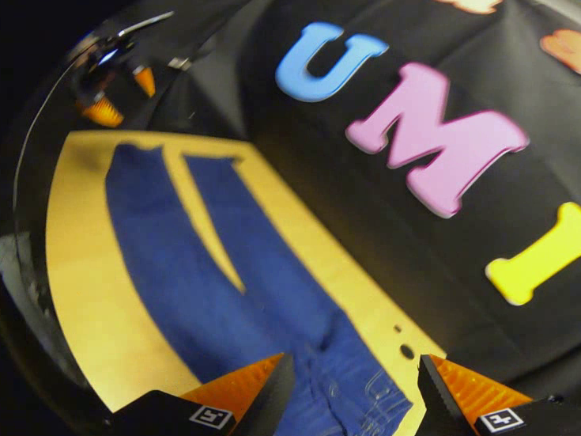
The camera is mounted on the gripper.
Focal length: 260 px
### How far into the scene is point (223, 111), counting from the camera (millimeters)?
I'd estimate 864 mm.

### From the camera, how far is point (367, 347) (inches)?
Close to 17.5 in.

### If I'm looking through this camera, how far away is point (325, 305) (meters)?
Approximately 0.508 m.

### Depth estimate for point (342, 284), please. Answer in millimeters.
Depth: 593 mm.

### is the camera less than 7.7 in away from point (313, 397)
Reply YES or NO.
NO

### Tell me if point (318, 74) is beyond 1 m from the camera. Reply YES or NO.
NO

